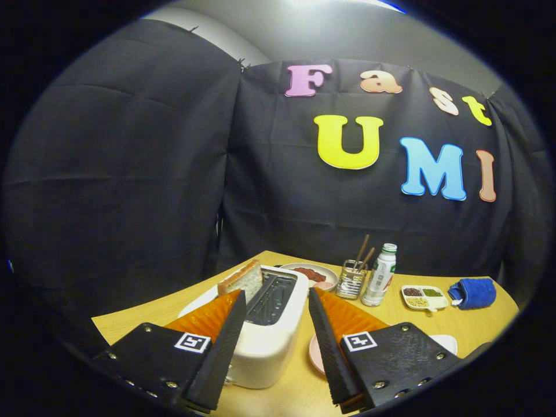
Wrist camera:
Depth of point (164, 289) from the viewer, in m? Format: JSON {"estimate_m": 0.645}
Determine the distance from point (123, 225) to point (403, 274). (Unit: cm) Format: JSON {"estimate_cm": 112.6}
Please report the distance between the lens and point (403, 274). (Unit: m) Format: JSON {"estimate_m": 0.601}
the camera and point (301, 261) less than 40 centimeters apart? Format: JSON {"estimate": false}
